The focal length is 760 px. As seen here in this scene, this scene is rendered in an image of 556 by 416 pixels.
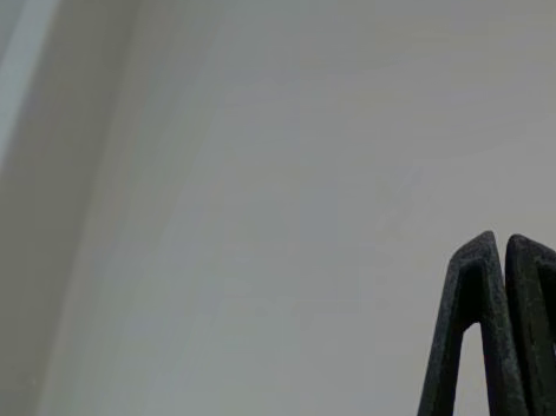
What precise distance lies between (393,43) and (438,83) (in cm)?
3.6

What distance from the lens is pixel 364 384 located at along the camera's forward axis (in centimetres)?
27.8

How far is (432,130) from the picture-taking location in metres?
0.348

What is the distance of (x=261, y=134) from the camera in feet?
1.197

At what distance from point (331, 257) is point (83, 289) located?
0.101 meters

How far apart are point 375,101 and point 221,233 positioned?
98mm

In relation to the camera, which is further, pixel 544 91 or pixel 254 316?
pixel 544 91

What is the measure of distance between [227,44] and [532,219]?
184 mm

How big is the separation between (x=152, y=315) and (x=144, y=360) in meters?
0.019

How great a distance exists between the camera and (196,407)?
0.288m

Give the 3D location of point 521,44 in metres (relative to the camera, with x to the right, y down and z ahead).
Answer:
(0.121, -0.083, 0.372)

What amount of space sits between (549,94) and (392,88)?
0.246 ft

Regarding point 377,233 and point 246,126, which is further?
point 246,126

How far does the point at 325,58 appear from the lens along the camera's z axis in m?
0.389

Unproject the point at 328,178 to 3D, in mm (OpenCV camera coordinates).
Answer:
(24, -13, 342)

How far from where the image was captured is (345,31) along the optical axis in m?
0.398

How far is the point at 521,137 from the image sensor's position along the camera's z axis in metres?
0.336

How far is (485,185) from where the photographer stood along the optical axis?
324mm

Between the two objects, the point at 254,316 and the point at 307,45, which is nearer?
the point at 254,316

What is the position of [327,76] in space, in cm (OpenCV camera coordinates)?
(2.6, -6.4, 38.1)

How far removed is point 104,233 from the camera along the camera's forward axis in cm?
34.5
